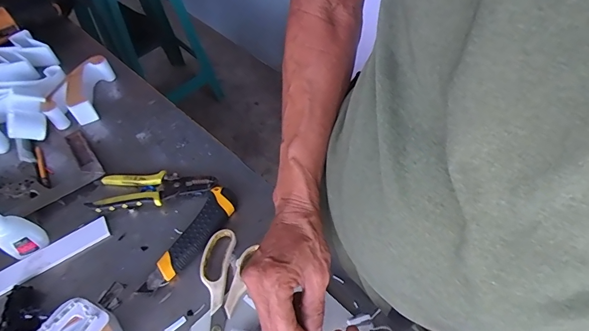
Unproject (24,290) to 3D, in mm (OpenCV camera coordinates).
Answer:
(-322, 149, 457)

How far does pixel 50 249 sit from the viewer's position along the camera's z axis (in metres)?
0.491

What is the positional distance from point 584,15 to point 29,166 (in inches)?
25.84

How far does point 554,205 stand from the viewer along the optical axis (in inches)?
8.47

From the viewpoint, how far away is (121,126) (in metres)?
0.622

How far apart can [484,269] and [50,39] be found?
88.5 centimetres

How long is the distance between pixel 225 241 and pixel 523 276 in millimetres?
349

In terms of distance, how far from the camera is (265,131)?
1.593m

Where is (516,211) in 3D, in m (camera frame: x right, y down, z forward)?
(0.131, 0.027, 0.226)

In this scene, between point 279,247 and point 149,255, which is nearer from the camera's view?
point 279,247

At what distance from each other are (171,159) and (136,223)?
110 millimetres

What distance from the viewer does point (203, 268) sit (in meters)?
0.461

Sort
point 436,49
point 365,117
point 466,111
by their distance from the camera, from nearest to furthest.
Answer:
point 466,111
point 436,49
point 365,117

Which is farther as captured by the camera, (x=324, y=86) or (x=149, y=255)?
(x=149, y=255)

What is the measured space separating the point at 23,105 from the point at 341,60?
503 millimetres

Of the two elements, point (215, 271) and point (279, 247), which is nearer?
point (279, 247)

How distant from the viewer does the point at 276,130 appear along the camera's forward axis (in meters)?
1.592

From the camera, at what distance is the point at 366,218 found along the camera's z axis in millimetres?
295

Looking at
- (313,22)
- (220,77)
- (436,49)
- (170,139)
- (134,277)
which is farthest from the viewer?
(220,77)

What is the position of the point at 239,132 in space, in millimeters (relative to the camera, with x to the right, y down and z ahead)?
(-230, -138, 1598)

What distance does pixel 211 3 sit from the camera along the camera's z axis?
174.3 cm

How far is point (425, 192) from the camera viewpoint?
25.6 cm

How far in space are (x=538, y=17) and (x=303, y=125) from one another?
9.59 inches
